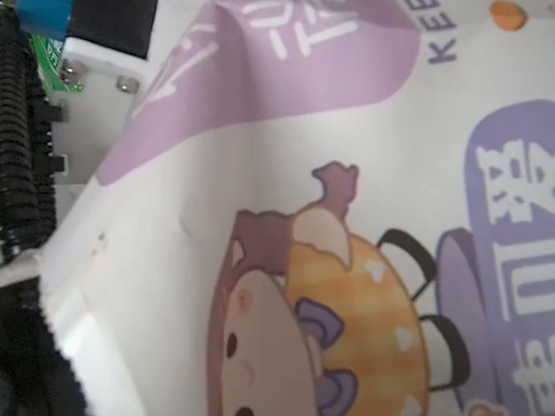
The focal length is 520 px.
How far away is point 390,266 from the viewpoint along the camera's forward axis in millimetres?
120

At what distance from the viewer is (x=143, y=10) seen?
0.153 metres

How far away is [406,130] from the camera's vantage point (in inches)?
4.91

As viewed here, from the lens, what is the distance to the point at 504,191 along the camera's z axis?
0.124 meters

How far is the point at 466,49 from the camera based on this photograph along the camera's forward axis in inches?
5.08

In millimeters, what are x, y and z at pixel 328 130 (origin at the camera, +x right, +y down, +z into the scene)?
(11, -17, 122)

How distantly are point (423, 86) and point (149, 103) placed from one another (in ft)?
0.214

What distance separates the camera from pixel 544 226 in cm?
12.4

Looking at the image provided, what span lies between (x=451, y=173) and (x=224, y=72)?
0.056 m

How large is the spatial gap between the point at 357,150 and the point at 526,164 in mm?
37

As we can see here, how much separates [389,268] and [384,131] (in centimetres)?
2.9

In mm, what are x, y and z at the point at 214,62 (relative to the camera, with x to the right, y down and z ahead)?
(-14, -29, 107)

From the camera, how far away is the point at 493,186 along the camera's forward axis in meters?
0.124

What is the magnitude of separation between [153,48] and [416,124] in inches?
3.10

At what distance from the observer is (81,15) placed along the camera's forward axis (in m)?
0.145

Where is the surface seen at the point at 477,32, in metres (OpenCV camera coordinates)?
(0.046, -0.039, 0.131)

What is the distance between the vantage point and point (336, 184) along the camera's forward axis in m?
0.121
